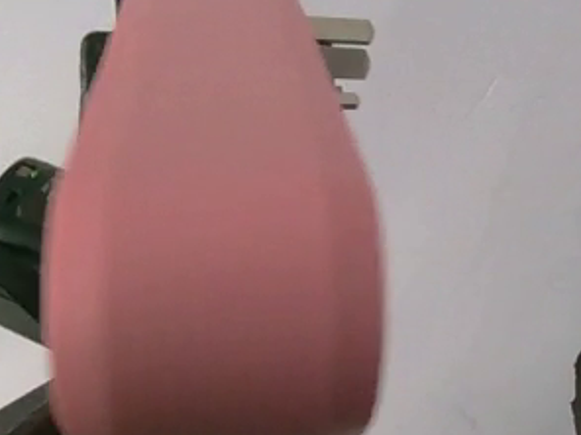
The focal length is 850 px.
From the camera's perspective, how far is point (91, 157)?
9.2cm

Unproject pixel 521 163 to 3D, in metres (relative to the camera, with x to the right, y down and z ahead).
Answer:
(0.210, -0.049, 0.758)

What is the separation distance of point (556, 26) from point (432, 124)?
0.14 meters

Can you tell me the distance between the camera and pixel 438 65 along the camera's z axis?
75.6 cm

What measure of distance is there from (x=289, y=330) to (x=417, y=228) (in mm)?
704

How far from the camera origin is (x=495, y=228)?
0.77 meters

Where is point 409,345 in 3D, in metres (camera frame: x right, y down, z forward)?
(0.113, 0.122, 0.790)

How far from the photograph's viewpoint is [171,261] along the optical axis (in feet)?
0.27

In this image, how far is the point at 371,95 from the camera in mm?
766

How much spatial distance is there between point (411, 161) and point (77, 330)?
0.70 metres

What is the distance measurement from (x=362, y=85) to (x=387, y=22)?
0.194 ft

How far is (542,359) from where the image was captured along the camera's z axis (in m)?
0.78

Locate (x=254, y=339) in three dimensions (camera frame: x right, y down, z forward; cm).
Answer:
(-0.3, 1.2, 8.1)

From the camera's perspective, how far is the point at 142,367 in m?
0.08

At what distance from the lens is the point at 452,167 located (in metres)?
0.77

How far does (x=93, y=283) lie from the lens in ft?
0.27

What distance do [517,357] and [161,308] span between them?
0.75m
